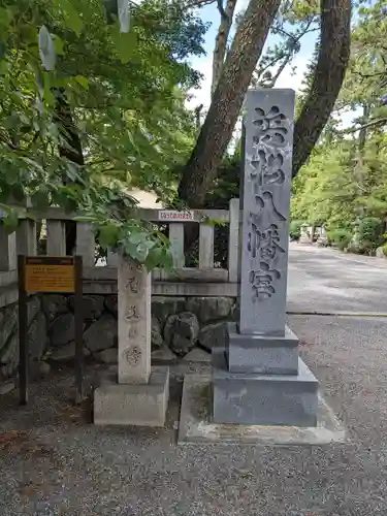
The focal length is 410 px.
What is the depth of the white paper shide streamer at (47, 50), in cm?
95.2
